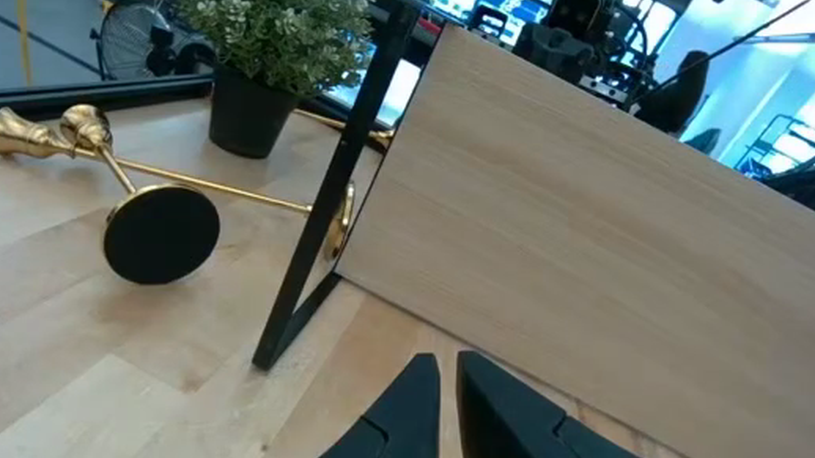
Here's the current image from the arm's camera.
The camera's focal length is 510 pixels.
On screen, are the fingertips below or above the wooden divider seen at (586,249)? below
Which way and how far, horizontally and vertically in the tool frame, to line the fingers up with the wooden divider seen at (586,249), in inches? right: 4.8 in; down: 1.8 in
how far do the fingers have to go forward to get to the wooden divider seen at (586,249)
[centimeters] 24.8 cm
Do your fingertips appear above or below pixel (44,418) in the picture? above
